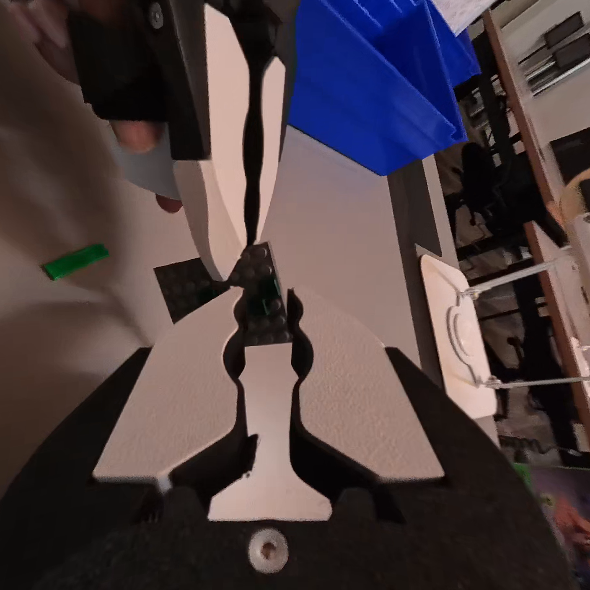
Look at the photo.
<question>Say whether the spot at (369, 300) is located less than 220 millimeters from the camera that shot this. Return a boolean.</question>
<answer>False</answer>
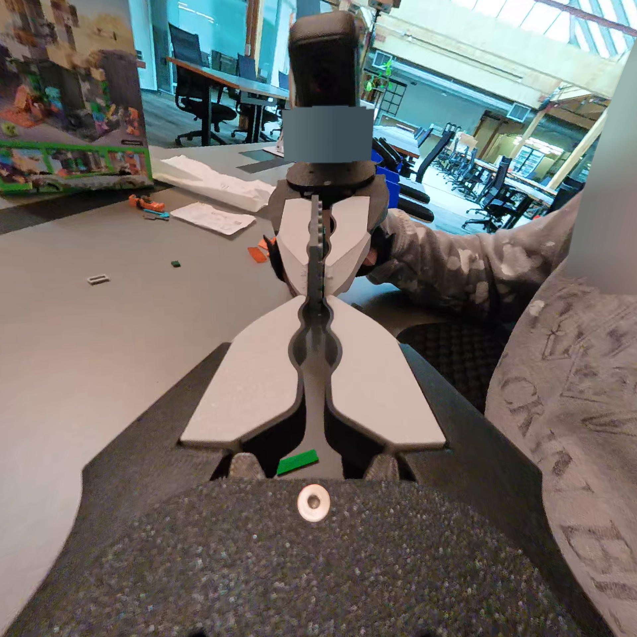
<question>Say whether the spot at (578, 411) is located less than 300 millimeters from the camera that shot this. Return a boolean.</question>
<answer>True</answer>
